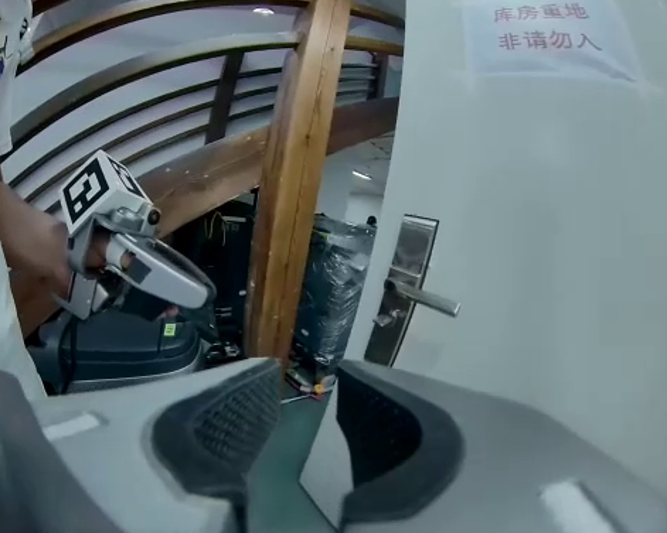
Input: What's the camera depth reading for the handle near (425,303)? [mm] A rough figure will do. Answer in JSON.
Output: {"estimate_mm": 325}
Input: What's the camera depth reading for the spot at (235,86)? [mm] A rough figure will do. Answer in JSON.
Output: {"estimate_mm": 1444}
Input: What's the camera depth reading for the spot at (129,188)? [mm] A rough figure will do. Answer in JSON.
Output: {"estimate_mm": 146}
